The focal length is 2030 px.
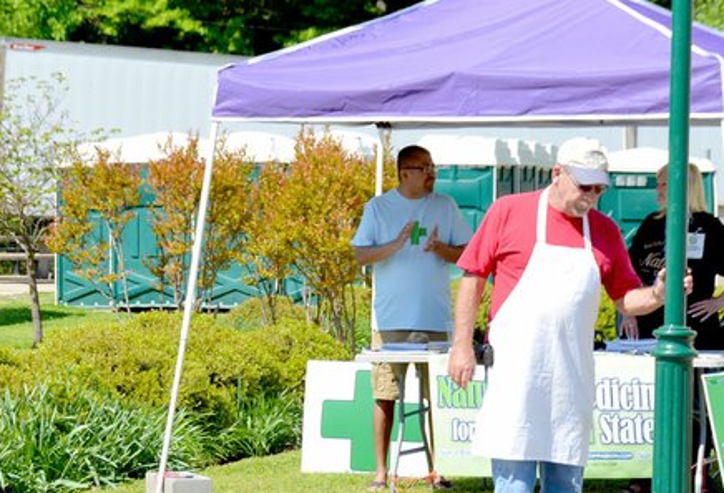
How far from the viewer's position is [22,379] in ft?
43.7

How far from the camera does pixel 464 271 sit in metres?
9.09

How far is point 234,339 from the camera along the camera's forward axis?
51.6 feet

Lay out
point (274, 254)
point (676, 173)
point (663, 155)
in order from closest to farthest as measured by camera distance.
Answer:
point (676, 173) < point (274, 254) < point (663, 155)

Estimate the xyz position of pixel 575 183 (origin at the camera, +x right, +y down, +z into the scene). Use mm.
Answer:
(898, -266, 8564)

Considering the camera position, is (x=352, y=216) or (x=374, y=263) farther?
(x=352, y=216)

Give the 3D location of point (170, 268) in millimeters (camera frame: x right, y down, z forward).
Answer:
(-2177, 245, 22943)

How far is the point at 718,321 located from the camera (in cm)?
1223

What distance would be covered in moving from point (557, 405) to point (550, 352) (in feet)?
0.73

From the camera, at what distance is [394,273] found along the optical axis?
1203cm

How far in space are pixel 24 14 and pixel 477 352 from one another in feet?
114

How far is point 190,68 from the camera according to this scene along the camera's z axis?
35.8 meters

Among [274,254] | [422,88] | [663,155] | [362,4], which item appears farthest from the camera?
[362,4]

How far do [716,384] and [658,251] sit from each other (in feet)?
6.27

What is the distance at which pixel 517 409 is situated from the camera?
27.5ft

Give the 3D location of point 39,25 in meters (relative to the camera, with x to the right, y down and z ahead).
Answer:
(-7.02, -4.80, 43.84)

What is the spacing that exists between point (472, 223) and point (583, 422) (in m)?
25.0

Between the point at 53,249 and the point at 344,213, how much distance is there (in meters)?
4.42

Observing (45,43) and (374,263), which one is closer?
(374,263)

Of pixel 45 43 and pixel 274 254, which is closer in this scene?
pixel 274 254

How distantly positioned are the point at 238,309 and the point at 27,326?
172 inches

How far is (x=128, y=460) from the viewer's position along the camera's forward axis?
42.0 ft

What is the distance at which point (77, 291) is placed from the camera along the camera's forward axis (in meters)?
30.9
